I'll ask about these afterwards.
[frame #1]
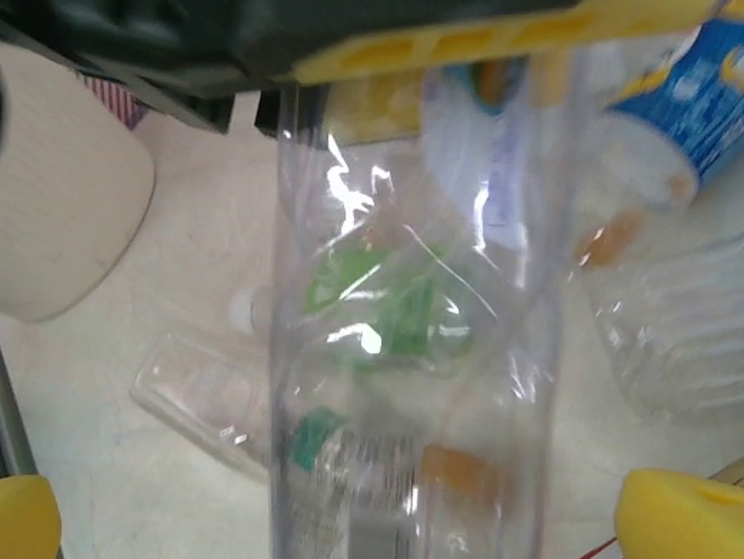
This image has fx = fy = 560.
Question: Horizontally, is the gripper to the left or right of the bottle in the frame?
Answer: Left.

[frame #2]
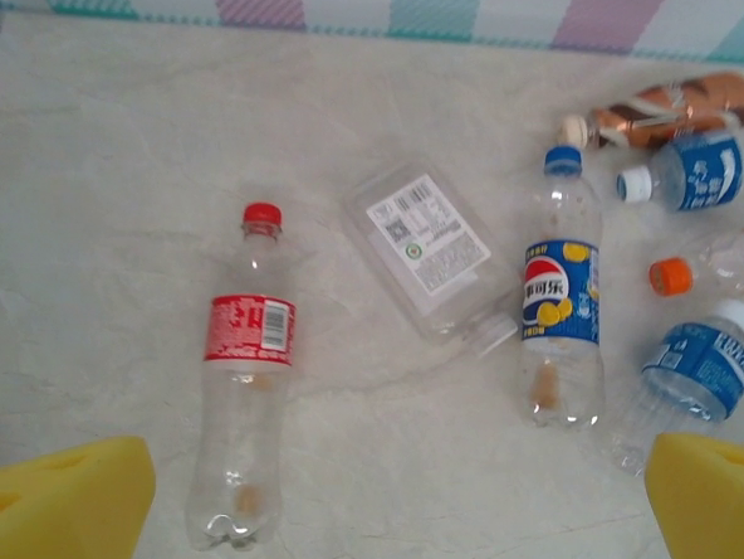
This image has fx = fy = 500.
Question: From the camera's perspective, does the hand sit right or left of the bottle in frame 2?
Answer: Left.

